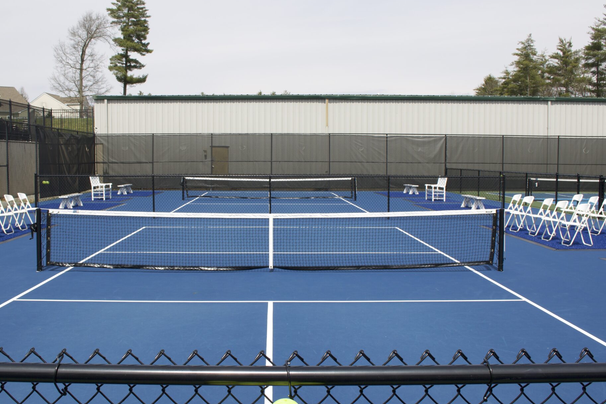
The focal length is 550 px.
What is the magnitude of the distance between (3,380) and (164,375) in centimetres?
48

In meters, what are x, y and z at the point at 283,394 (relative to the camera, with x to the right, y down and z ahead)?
(-0.17, 1.70, 4.76)

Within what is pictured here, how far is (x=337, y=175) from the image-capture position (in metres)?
28.5

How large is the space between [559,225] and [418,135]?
16640 mm

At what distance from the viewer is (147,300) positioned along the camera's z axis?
7891mm

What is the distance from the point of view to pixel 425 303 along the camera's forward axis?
7.86 metres

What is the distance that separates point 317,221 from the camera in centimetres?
1726

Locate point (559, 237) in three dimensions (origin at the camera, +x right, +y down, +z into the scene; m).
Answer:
(6.50, 0.92, 14.10)

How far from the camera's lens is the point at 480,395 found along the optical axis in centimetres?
479

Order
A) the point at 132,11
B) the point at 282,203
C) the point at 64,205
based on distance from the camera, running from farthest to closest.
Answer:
the point at 132,11
the point at 282,203
the point at 64,205

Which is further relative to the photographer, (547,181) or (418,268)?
(547,181)

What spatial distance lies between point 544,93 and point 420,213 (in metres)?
66.5

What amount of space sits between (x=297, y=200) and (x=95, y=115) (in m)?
14.3

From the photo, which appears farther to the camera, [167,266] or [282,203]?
[282,203]

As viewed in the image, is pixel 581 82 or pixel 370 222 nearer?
pixel 370 222

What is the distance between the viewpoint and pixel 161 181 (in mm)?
30303

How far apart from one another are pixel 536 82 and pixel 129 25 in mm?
47582

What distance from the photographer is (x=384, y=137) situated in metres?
30.2

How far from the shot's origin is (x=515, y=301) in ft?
26.5

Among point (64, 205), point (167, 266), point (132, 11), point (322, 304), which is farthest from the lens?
point (132, 11)

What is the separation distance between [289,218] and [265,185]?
44.4ft

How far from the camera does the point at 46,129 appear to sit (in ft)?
77.6

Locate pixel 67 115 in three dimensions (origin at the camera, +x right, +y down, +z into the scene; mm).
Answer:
(-22661, -8324, 51780)
